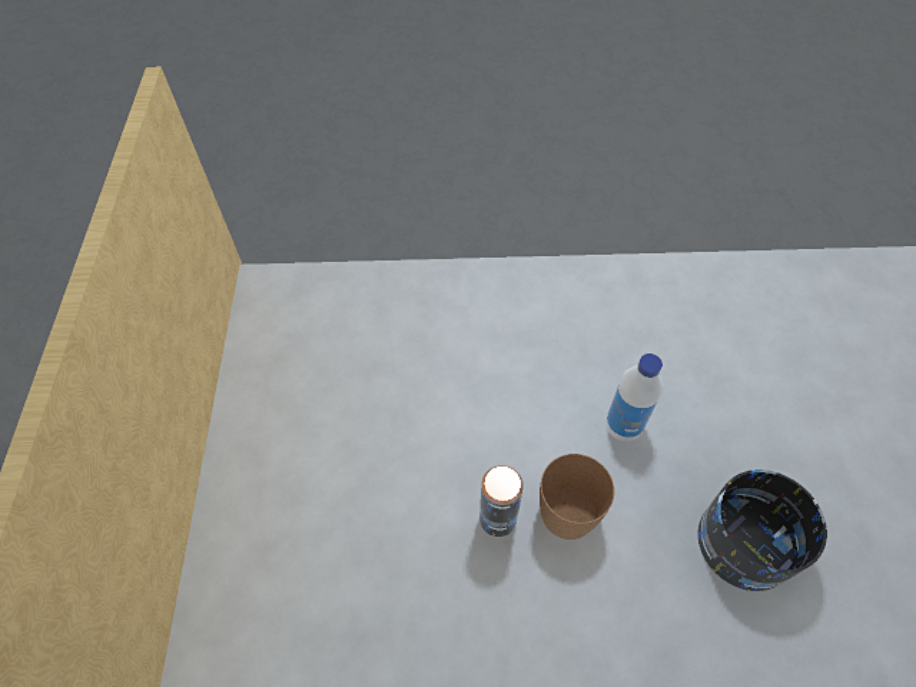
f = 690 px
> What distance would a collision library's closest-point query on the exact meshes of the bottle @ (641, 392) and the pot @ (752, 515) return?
13.7 cm
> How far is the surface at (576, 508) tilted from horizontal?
0 degrees
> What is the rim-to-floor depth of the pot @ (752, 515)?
9.2 cm
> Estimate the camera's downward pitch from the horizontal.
57 degrees
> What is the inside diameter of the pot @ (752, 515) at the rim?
12.8 cm
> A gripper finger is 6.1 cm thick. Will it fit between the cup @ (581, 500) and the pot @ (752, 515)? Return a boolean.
true
